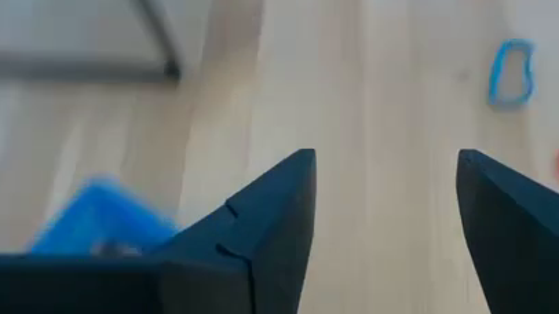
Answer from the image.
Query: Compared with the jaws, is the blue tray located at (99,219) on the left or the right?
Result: left
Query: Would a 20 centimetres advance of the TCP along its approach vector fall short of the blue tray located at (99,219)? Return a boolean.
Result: false
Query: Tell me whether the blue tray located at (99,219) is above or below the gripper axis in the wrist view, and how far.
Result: 12.5 centimetres down
